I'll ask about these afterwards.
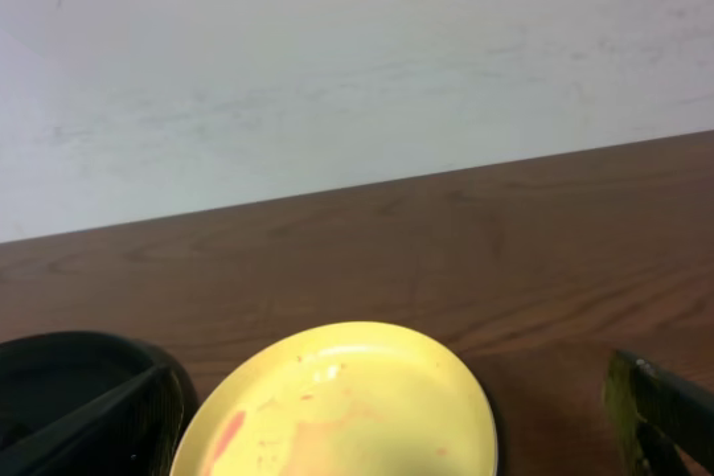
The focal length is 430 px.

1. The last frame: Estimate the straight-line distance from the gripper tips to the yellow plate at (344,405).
About 220 mm.
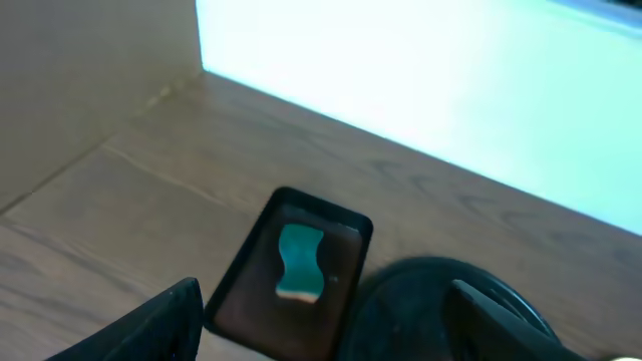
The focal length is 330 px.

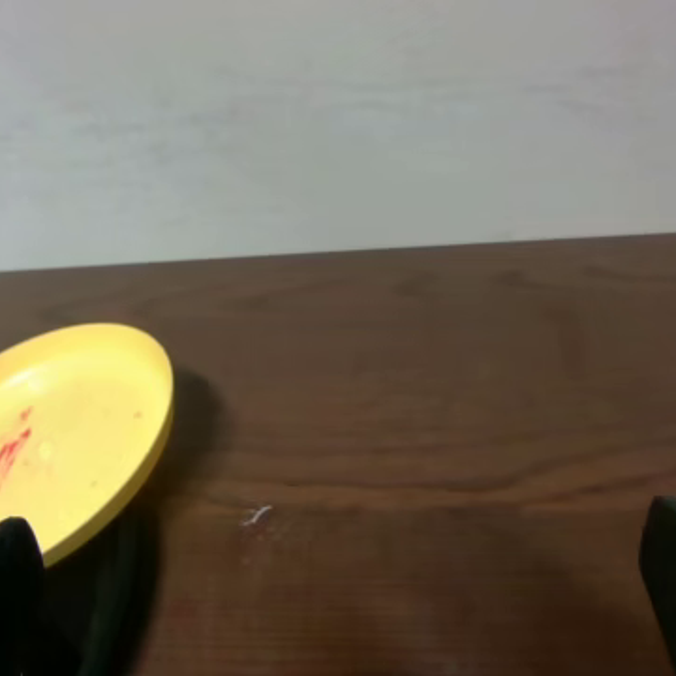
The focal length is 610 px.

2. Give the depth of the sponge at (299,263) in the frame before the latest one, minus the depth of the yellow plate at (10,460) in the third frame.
144 mm.
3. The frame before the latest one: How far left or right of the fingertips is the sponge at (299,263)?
37 mm to the left.
